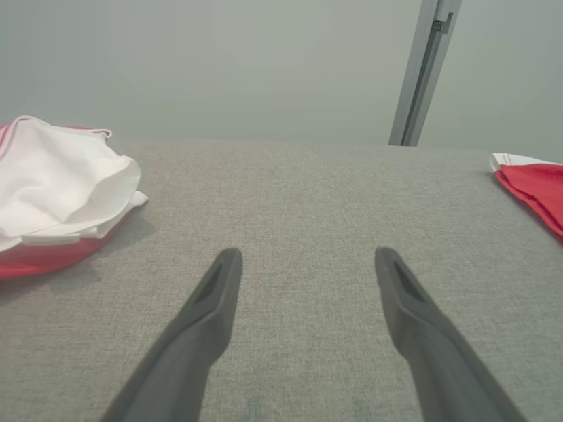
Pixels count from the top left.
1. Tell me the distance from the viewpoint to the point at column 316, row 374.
Estimated at 159 mm.
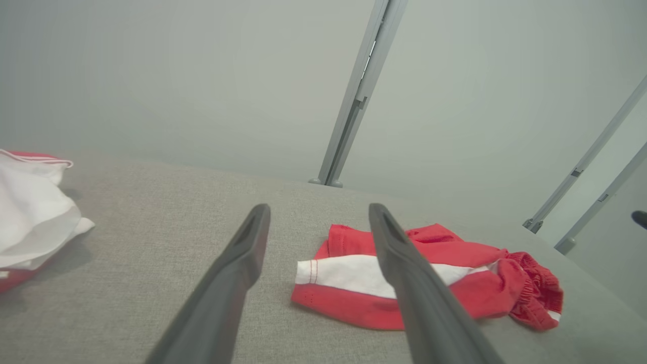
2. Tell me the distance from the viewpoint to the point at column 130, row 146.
Estimated at 569 mm.
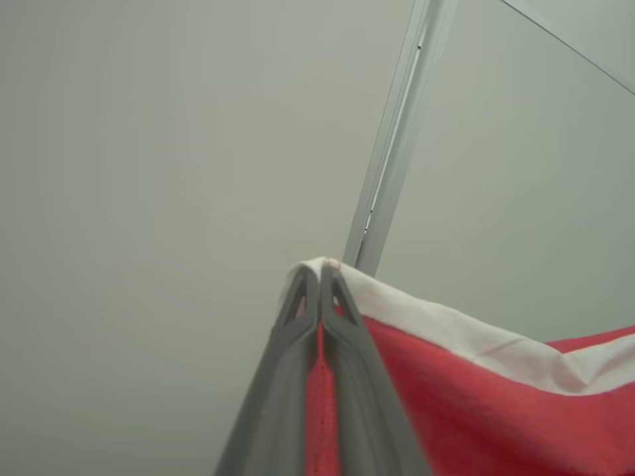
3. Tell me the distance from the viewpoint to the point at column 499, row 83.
Estimated at 576 mm.
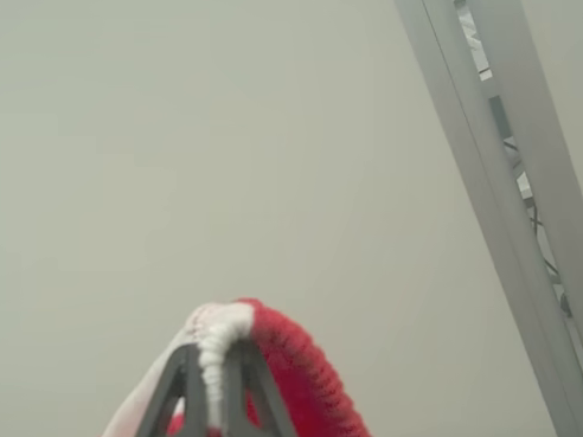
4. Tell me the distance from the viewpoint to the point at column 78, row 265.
Estimated at 695 mm.
